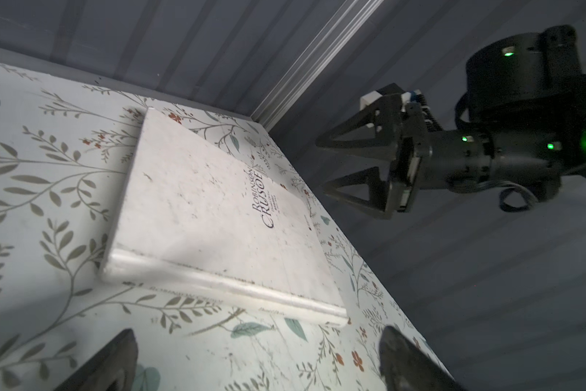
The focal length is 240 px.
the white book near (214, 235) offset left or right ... 0.029 m to the left
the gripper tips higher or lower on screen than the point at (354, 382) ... higher
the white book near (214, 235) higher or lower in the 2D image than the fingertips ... higher
